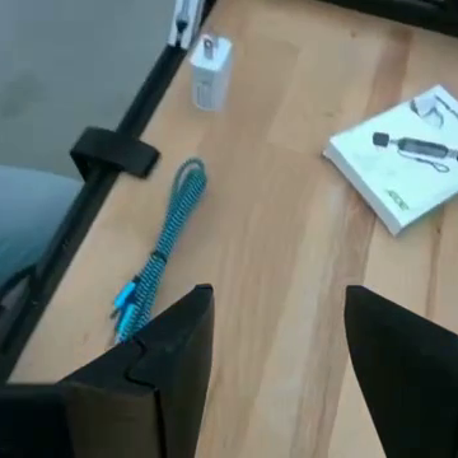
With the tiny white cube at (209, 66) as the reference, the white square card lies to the right in the picture.
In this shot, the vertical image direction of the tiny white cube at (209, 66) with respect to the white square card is up.
